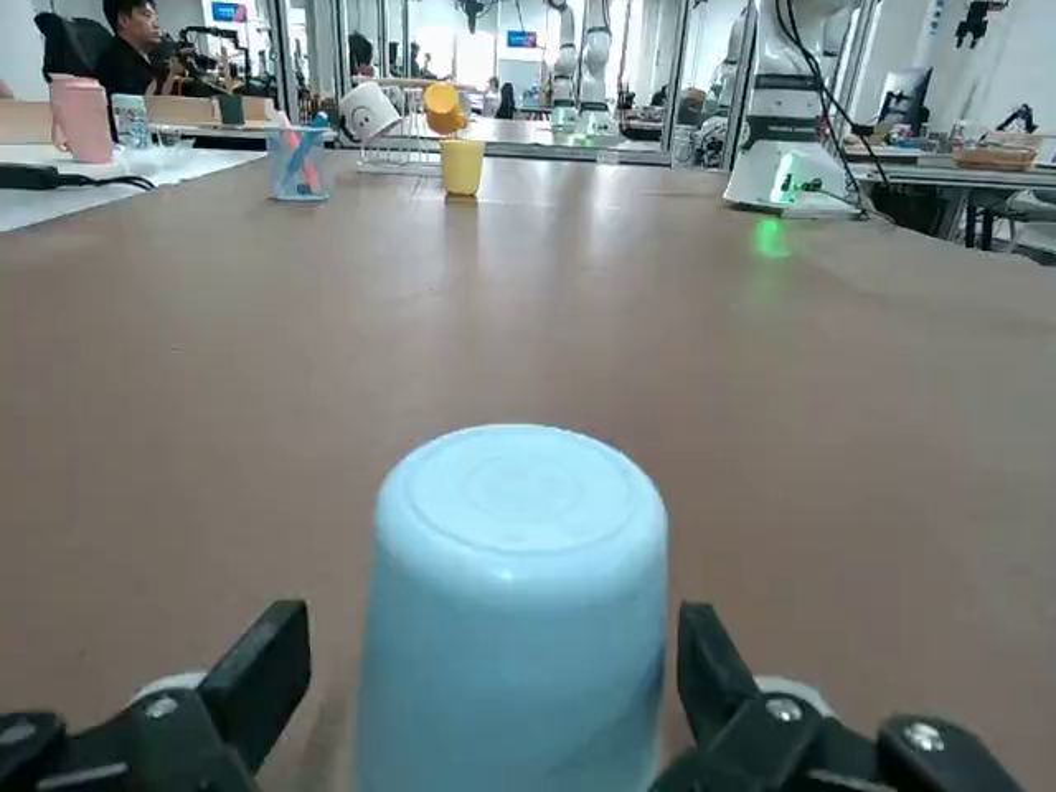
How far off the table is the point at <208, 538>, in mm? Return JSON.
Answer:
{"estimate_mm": 0}
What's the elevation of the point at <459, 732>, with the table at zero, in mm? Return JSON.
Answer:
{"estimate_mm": 47}
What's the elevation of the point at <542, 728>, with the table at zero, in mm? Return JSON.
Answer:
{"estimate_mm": 50}
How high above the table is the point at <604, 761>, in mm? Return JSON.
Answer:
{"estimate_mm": 38}
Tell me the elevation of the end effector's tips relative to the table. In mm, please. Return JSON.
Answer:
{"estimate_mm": 38}
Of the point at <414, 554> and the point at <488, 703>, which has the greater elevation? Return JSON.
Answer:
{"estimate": "point at <414, 554>"}
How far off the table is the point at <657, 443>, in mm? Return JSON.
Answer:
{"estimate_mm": 0}
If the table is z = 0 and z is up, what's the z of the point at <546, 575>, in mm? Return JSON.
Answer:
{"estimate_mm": 78}
